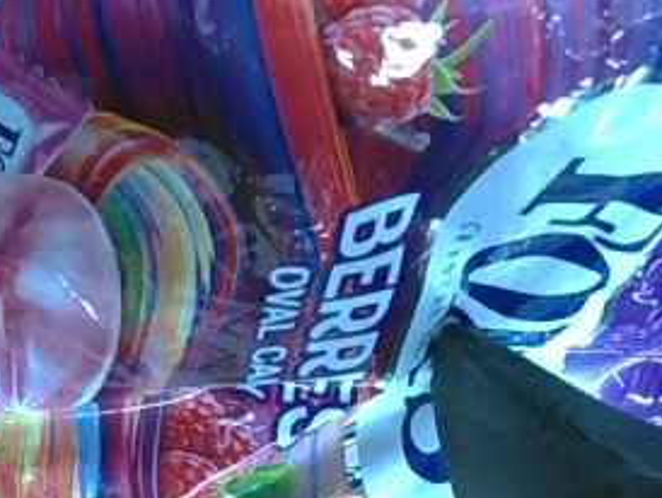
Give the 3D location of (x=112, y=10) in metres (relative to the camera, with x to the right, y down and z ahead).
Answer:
(-0.023, -0.026, 0.098)

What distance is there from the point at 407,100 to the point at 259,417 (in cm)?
5.2

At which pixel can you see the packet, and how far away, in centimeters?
[153, 88], 10.3 centimeters

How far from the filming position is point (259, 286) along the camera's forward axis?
0.119 meters

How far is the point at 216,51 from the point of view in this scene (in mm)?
101

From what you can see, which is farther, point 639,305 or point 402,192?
point 639,305

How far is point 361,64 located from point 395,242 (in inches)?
0.99

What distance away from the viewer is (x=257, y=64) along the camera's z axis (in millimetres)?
102

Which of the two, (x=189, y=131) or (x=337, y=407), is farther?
(x=337, y=407)

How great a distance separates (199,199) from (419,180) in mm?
26

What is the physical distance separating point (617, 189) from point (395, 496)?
0.058m

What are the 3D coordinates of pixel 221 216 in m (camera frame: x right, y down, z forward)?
(-0.013, -0.004, 0.112)

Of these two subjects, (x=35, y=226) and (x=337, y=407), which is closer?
(x=35, y=226)

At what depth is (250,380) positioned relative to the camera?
129mm

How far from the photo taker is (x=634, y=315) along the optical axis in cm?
13.6

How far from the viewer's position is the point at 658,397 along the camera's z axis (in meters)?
0.149

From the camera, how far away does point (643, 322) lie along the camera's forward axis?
0.138 meters

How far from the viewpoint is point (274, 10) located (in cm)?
9.9
